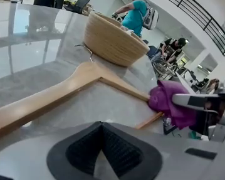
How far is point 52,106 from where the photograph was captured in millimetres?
95

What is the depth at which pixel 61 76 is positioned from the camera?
13.3 cm

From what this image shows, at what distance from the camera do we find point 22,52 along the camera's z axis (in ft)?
0.35

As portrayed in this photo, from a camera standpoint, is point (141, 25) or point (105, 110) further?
point (141, 25)

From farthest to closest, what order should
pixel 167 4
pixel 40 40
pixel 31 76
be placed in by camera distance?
pixel 167 4
pixel 40 40
pixel 31 76

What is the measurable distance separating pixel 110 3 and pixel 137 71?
19.787 ft

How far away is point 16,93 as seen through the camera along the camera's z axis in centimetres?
7.6

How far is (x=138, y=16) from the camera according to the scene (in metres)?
1.38

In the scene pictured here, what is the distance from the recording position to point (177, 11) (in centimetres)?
278.9

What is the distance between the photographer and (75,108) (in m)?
0.11

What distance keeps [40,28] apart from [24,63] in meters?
0.16

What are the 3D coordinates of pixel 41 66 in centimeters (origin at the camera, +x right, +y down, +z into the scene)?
(-11.0, -3.5, 12.0)

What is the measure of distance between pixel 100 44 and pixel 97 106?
0.538 ft

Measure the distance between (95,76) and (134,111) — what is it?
10.0 centimetres

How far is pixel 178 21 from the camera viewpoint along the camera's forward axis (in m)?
2.98

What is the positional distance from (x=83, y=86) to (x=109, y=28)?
0.502 ft

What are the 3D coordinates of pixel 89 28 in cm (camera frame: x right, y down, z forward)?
(-5.8, -16.1, 20.8)

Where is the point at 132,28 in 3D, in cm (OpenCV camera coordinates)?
(39.2, -112.8, 153.9)

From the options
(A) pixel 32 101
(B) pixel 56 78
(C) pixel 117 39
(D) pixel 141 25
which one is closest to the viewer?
(A) pixel 32 101

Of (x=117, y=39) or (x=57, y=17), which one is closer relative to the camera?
(x=117, y=39)

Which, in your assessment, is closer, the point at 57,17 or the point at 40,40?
the point at 40,40

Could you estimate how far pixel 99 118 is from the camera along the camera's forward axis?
12.7 centimetres

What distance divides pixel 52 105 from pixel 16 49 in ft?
0.41
